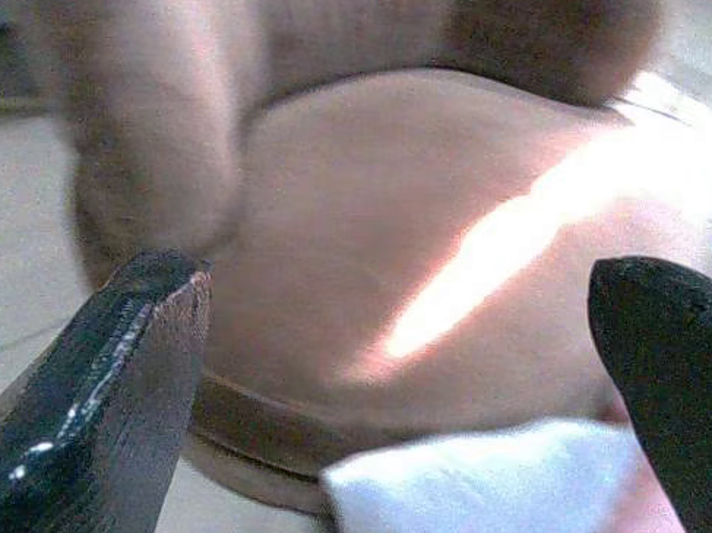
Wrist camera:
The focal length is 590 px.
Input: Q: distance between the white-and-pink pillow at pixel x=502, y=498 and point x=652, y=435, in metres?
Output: roughly 0.404 metres
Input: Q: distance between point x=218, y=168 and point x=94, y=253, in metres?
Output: roughly 0.202 metres
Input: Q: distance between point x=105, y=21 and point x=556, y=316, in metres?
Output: roughly 0.453 metres
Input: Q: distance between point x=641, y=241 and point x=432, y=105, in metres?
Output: roughly 0.311 metres
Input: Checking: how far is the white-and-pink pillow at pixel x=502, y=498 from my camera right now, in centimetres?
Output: roughly 45.8 centimetres
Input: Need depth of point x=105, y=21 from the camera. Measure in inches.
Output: roughly 16.2 inches
